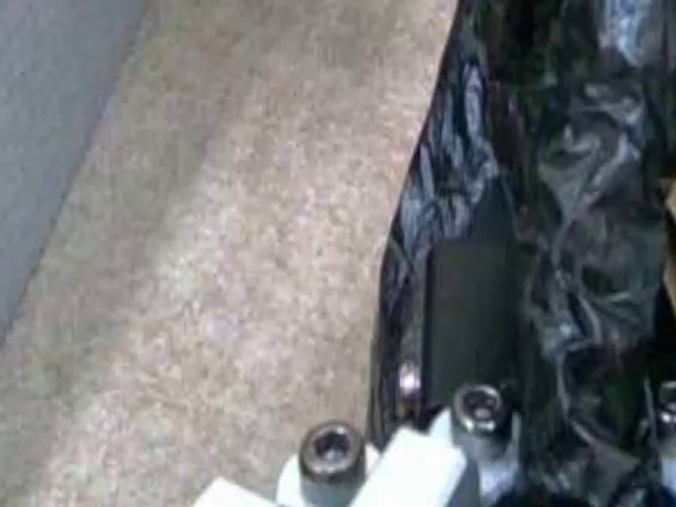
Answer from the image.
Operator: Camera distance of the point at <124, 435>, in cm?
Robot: The point at <124, 435> sits about 40.3 cm away.
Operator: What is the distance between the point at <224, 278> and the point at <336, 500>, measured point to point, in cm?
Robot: Looks like 37.3 cm.
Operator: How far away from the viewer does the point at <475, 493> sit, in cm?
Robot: It's 9.2 cm away.
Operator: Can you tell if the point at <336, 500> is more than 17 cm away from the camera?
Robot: no
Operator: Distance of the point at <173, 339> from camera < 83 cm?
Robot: yes
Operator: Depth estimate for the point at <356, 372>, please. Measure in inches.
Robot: I'd say 16.4 in.
